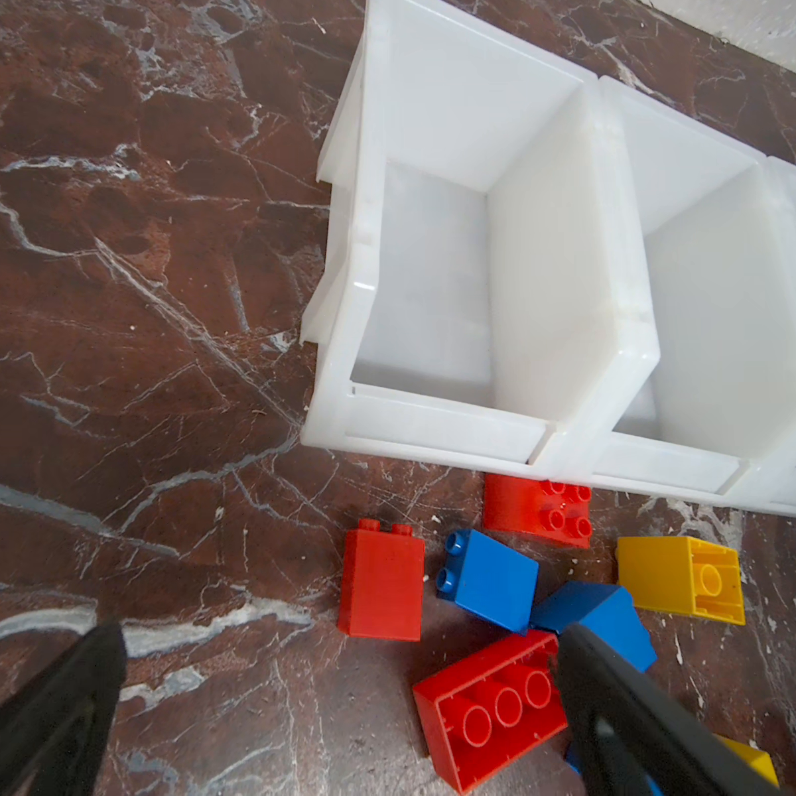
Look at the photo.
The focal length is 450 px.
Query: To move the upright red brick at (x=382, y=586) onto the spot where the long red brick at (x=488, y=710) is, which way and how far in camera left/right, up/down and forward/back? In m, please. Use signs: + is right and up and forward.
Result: (0.04, -0.05, 0.00)
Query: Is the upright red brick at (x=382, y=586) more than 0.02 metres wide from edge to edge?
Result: yes
